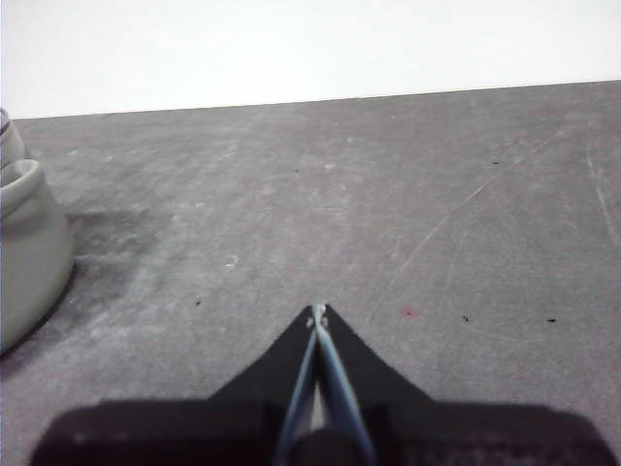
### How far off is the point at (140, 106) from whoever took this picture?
83.0 centimetres

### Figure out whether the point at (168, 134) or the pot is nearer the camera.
the pot

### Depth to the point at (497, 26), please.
65.9 centimetres

